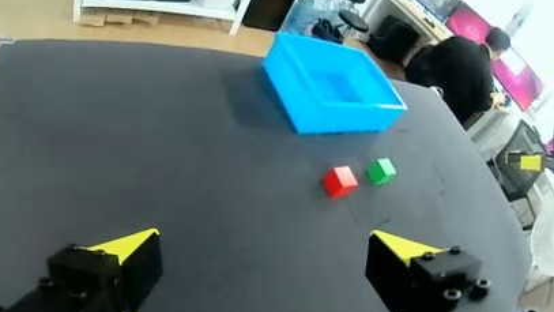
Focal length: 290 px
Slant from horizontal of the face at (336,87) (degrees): 2
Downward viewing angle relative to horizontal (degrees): 44
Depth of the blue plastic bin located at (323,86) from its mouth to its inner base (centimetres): 6.4
